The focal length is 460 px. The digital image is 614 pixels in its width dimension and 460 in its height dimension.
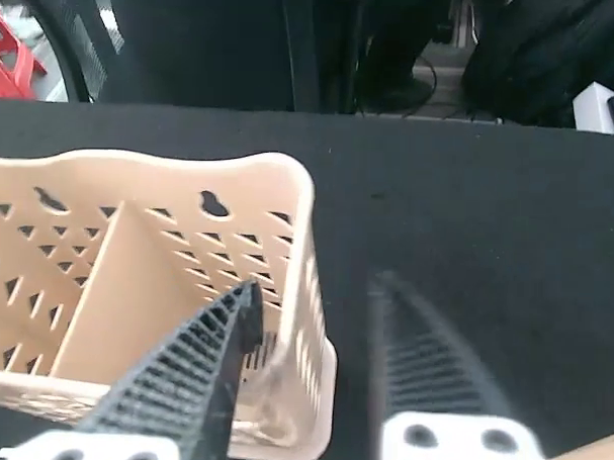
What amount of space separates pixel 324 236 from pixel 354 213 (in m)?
0.027

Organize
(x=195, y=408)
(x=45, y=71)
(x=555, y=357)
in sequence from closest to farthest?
(x=195, y=408), (x=555, y=357), (x=45, y=71)

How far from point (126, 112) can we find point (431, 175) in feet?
0.882

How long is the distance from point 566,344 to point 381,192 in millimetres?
144

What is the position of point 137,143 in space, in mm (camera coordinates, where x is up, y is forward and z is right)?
(73, 384, -143)

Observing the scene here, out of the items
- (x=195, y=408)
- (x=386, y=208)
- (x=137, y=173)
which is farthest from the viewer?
(x=386, y=208)

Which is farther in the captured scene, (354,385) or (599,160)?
(599,160)

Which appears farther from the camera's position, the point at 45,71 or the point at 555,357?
the point at 45,71

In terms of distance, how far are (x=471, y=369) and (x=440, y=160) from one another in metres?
0.262

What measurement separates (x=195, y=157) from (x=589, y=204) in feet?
0.927

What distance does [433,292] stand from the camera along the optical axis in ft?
0.924

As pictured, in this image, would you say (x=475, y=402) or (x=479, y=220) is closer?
(x=475, y=402)

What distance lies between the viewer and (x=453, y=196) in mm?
317

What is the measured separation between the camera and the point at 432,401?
0.087 m

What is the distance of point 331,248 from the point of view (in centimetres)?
30.7

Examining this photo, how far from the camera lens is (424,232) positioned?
305mm

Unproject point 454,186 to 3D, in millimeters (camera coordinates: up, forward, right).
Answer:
(30, 321, 102)

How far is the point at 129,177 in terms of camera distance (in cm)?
17.4

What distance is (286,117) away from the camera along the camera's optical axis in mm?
378

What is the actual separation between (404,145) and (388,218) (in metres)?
0.068

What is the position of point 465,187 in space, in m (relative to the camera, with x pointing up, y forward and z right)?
(0.029, 0.320, 0.109)

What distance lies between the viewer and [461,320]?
27.1 centimetres

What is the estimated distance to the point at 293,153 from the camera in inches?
14.04
